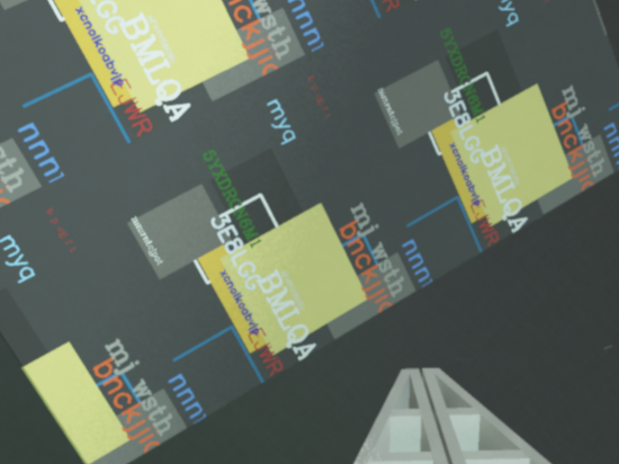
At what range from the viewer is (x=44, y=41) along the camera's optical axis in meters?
0.164

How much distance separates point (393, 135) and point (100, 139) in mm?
82

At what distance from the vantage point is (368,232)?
7.67 inches

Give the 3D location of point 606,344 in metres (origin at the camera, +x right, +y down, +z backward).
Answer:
(0.139, 0.052, -0.307)

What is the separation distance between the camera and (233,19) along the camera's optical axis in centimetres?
17.5

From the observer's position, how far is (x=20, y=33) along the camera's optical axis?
0.162 meters

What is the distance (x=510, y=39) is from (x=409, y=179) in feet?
0.174

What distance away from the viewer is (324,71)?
184 mm

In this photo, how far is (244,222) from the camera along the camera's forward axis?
0.606ft

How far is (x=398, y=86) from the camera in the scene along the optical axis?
190 millimetres

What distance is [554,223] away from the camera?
289 mm

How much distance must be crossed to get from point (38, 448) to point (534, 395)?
8.24 inches

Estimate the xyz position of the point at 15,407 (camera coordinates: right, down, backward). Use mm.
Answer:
(-107, 63, -242)
